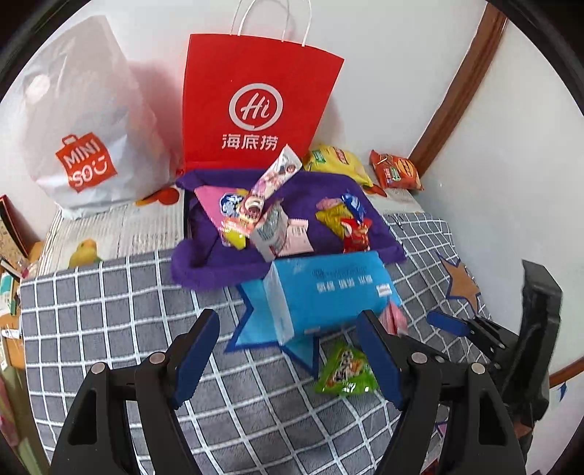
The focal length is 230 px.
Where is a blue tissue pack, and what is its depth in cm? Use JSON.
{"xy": [317, 294], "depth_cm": 23.4}
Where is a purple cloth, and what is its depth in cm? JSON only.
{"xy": [193, 262], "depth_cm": 24.3}
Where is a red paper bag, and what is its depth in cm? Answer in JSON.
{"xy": [254, 96], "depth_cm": 27.5}
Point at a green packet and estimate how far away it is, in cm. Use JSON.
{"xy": [347, 373], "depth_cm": 21.6}
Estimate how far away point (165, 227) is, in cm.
30.6
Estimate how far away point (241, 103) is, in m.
0.28
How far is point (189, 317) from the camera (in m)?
0.24
